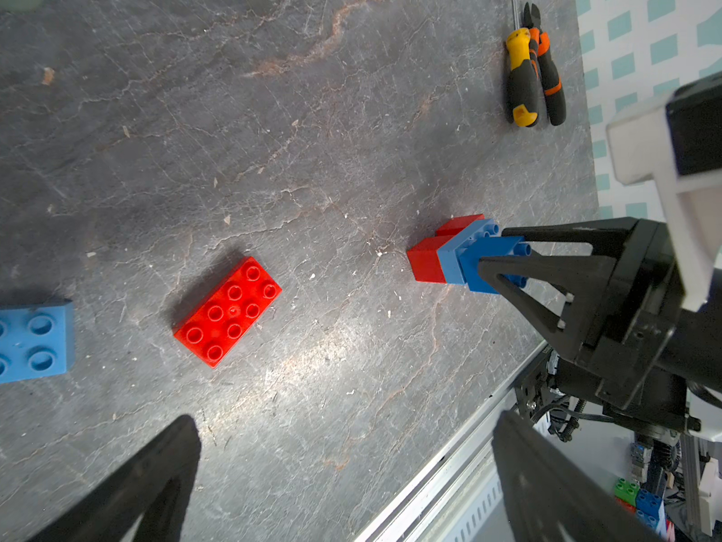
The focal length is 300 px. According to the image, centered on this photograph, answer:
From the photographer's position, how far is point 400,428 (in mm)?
305

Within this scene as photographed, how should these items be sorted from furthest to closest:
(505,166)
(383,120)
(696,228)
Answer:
(505,166) > (383,120) > (696,228)

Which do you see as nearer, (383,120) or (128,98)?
(128,98)

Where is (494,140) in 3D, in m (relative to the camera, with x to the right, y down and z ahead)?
(0.169, -0.156, 0.393)

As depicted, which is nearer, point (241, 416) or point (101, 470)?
point (101, 470)

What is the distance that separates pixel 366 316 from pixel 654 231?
20.2 cm

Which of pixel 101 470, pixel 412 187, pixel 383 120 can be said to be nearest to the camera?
pixel 101 470

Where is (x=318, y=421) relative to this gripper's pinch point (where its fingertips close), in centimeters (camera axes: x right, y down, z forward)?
(-3.0, 6.8, 15.5)

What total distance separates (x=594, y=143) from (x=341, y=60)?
59.5cm

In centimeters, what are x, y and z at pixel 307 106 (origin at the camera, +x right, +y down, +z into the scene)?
(-4.4, -12.4, 23.8)

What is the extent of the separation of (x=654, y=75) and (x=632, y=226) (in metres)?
0.545

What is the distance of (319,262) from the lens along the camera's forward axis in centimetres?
24.8

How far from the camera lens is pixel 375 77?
0.278 metres

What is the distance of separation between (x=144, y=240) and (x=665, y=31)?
0.787m

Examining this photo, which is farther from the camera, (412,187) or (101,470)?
(412,187)

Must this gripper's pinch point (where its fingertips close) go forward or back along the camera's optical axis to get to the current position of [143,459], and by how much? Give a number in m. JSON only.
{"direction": "back", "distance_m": 0.023}

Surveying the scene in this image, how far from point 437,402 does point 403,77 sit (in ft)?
1.042

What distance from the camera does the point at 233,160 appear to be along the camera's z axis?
8.08 inches

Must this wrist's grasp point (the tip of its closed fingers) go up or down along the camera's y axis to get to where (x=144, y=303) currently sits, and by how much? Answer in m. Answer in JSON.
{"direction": "up", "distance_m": 0.030}

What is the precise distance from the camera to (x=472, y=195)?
36.8 cm

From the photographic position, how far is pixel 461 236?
27.5 cm

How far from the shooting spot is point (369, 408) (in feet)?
0.924

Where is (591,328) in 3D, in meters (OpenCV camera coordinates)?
(0.135, 0.031, 0.189)

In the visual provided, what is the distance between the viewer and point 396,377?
30.1cm

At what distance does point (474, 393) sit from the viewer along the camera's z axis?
14.80 inches

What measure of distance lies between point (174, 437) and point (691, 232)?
218 millimetres

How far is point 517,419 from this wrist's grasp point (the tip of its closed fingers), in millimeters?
52
